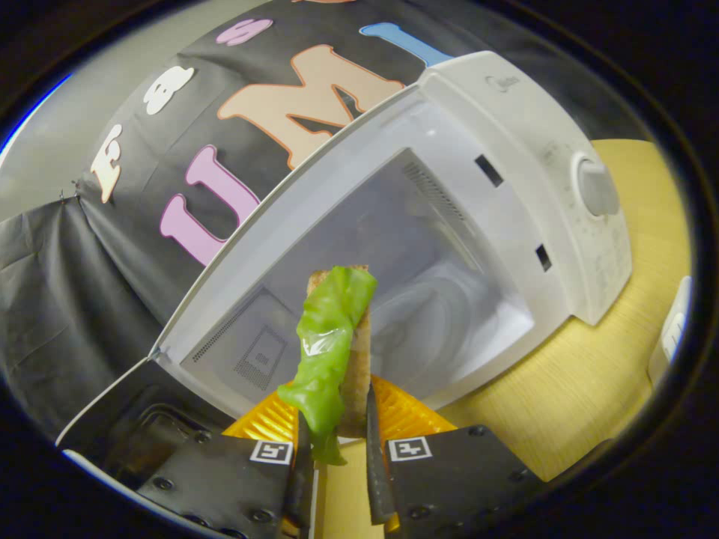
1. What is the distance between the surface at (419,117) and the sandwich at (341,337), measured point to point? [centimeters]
13.5 centimeters.
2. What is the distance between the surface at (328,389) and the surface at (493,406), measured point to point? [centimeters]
17.9 centimeters.
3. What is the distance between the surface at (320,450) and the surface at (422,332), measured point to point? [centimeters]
20.1 centimeters.
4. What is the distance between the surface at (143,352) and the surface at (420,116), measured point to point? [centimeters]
87.4 centimeters.
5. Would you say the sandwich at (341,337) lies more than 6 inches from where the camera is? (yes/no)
No.
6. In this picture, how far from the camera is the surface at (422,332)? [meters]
0.259 meters.
